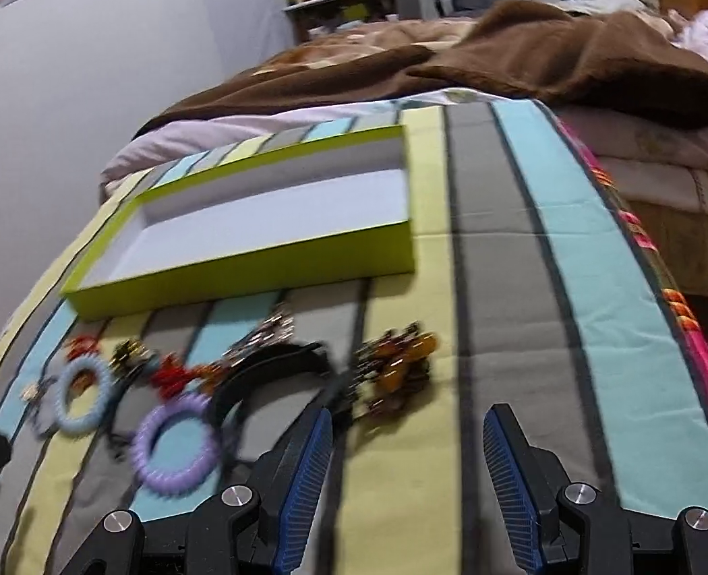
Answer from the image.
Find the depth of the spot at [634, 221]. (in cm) 21.6
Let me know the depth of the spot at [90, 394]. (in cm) 22.6
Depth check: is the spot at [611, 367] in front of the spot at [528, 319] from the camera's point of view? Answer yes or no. yes
